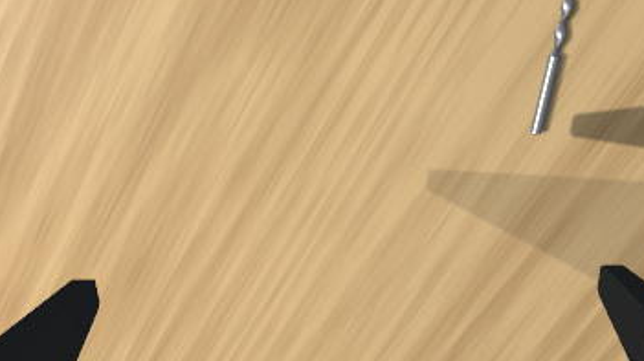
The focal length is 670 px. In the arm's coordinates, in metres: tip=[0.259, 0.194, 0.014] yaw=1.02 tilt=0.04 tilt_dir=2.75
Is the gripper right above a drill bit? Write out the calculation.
Drill bit: at (555, 52)
Spot straight below the gripper: (350, 129)
Gap right in the picture ≈ 0.063 m
Gap up in the picture ≈ 0.024 m
Picture right, in the arm's axes = (cos(yaw), sin(yaw)) = (cos(1.02), sin(1.02)) = (0.523, 0.852)
Picture up, in the arm's axes = (-sin(yaw), cos(yaw)) = (-0.852, 0.523)
Move = gap right × picture right + gap up × picture up = 0.063 × (0.523, 0.852) + 0.024 × (-0.852, 0.523) = (0.013, 0.066) m
Target = tip + move = (0.259, 0.194) + (0.013, 0.066) = (0.272, 0.260) m
Length of the move = √(0.013² + 0.066²) = 0.067 m
Lined up (within 0.02 m)? 0.067 ≥ 0.02, so no
